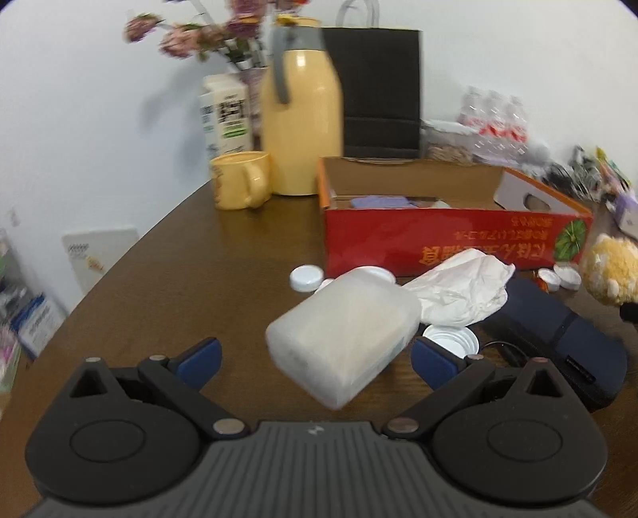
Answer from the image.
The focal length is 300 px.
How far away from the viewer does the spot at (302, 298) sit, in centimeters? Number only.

25.8

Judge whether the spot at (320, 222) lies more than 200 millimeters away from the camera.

yes

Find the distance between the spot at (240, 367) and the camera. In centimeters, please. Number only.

19.5

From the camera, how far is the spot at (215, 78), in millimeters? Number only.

471

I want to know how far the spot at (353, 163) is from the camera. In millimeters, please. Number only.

436

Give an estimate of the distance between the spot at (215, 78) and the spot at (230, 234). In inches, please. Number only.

13.7

